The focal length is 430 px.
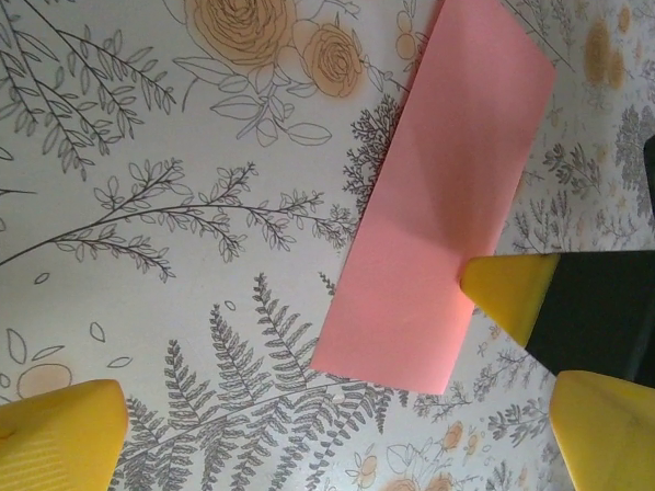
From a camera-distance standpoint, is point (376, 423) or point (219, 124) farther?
point (376, 423)

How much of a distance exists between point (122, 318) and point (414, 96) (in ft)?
0.496

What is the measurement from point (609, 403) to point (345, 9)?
0.513ft

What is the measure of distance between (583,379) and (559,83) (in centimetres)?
26.1

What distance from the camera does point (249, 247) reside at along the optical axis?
154 mm

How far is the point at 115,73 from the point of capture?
4.70 inches

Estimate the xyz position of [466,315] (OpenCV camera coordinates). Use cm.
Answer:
(8.0, 4.0, 24.7)

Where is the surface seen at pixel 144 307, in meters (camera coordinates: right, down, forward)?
(-0.058, 0.019, 0.134)

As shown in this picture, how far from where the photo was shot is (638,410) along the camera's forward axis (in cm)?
7.1

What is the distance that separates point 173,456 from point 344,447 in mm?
85

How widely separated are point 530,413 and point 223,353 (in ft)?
0.909

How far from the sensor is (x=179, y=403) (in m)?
0.146

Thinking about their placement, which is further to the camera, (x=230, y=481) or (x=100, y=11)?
(x=230, y=481)

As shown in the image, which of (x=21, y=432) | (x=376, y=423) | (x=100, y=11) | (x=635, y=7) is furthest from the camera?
(x=635, y=7)

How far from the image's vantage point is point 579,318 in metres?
0.141

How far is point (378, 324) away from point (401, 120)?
0.311 feet

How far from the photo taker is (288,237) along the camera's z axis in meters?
0.164

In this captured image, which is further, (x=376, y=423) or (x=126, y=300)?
(x=376, y=423)

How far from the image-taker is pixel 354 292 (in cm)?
18.9

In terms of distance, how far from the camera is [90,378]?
127mm

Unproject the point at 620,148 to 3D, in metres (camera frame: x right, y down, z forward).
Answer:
(0.256, -0.085, 0.367)

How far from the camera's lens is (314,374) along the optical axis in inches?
7.20

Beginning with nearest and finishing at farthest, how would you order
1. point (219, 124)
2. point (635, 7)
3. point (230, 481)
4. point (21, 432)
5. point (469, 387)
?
point (21, 432) → point (219, 124) → point (230, 481) → point (469, 387) → point (635, 7)
